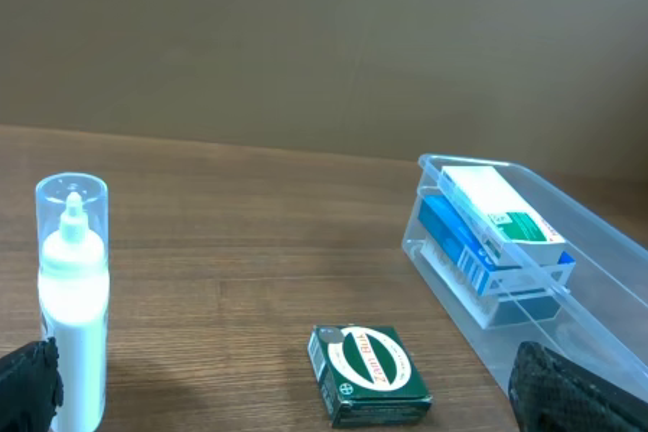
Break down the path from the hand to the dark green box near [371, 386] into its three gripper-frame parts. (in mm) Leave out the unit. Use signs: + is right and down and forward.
51, 157, 136
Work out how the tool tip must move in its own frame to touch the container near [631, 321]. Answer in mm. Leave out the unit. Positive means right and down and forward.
275, 179, 221
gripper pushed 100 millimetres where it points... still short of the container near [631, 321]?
yes
